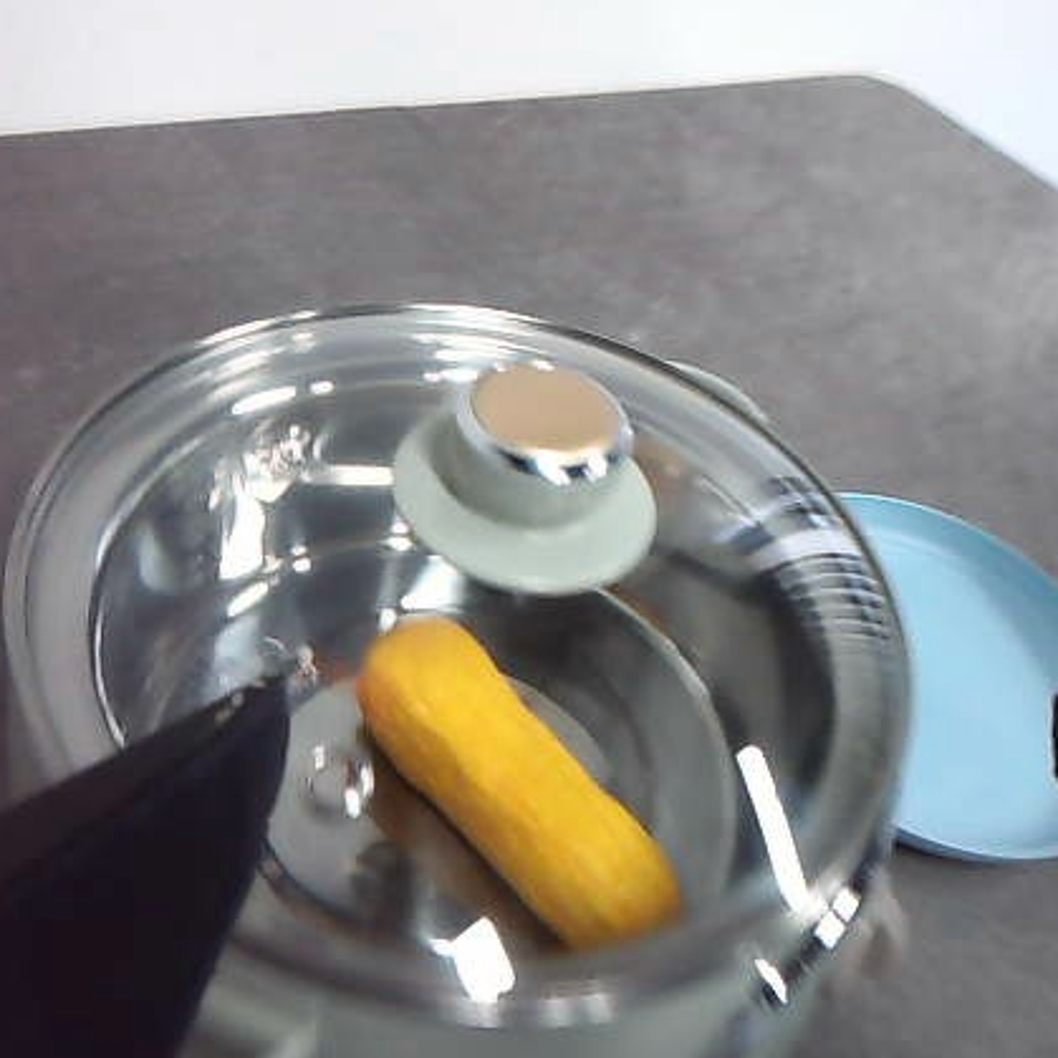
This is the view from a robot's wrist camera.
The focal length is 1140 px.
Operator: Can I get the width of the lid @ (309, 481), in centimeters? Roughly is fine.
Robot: 24
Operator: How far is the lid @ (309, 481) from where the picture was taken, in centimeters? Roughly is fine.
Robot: 36
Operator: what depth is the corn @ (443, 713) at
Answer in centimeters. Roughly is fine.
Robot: 35
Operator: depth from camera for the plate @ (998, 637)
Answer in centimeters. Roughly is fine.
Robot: 56
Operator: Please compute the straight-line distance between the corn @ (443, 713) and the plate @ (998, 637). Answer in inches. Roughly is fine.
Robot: 12
